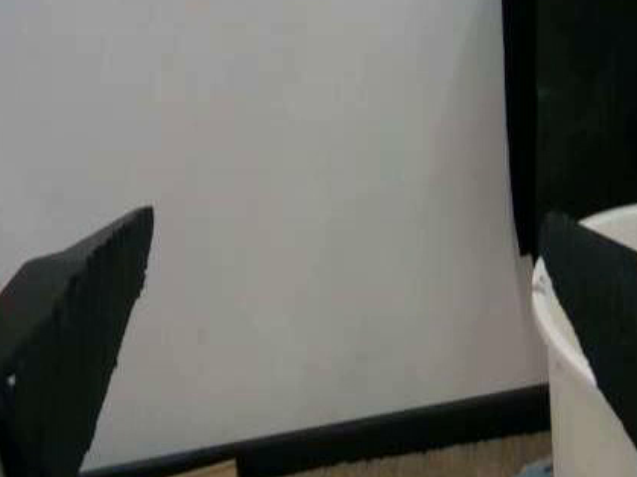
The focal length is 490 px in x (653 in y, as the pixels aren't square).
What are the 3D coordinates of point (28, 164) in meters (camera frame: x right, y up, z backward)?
(-0.330, 0.063, -0.545)

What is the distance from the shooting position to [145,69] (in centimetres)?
51.5

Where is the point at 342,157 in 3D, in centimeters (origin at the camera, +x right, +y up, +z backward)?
(2.8, 6.8, -54.7)

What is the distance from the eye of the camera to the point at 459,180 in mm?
558

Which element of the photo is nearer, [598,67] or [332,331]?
[598,67]

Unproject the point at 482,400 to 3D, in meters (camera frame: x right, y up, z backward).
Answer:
(0.214, -0.158, -0.643)

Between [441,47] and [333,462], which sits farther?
[333,462]

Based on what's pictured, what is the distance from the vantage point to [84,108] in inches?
20.74

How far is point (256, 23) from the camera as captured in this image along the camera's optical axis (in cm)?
50.3

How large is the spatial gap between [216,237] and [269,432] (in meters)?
0.221

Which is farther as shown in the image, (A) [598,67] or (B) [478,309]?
(B) [478,309]

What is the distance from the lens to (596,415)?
0.331 metres

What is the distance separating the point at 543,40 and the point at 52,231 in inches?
21.84

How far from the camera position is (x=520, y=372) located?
2.088 feet

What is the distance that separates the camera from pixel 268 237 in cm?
57.6

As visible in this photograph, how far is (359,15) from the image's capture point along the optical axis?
503 mm

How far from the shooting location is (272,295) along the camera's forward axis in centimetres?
59.8

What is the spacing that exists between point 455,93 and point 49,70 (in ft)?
1.434

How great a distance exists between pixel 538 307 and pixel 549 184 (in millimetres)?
160

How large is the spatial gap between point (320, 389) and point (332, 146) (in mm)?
244

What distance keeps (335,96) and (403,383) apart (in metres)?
0.294
